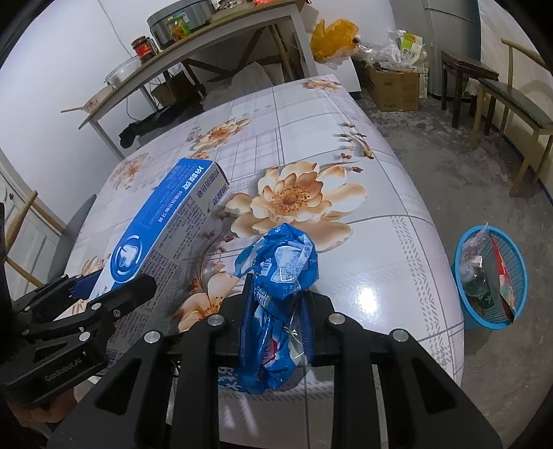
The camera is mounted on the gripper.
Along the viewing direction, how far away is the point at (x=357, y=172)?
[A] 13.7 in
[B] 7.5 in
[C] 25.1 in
[B]
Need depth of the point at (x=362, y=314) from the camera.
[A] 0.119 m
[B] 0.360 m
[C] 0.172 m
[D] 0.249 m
[A]
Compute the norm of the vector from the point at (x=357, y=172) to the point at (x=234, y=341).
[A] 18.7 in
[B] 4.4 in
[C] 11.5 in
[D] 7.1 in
[D]
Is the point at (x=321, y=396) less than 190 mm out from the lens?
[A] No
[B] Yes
[B]
